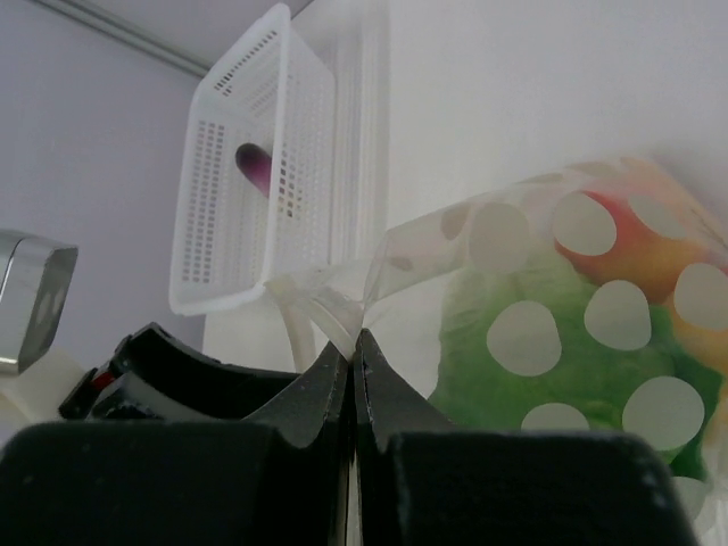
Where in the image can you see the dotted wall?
(569, 331)

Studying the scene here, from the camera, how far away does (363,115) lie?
0.531 meters

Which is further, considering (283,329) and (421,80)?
(283,329)

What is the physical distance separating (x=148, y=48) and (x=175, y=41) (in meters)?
0.050

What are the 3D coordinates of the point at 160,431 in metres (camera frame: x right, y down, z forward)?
(-0.015, 0.012, 0.034)

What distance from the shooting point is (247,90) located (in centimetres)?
66.9

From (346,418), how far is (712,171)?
289mm

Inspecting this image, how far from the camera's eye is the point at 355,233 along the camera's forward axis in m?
0.506

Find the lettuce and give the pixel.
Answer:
(511, 381)

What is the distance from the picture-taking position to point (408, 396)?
0.093m

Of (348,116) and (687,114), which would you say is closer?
(687,114)

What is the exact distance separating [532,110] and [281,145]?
244 mm

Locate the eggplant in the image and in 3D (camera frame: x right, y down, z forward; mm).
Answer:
(255, 166), at (-152, -154, 623)

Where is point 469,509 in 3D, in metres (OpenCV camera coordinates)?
(0.007, 0.016, 0.030)

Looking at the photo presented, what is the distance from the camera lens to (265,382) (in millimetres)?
221

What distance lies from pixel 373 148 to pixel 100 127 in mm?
519

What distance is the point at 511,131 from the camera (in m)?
0.373

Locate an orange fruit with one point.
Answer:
[637, 254]

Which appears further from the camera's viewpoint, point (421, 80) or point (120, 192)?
point (120, 192)

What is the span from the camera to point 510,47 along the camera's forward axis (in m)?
0.387

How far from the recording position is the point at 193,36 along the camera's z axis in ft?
2.549
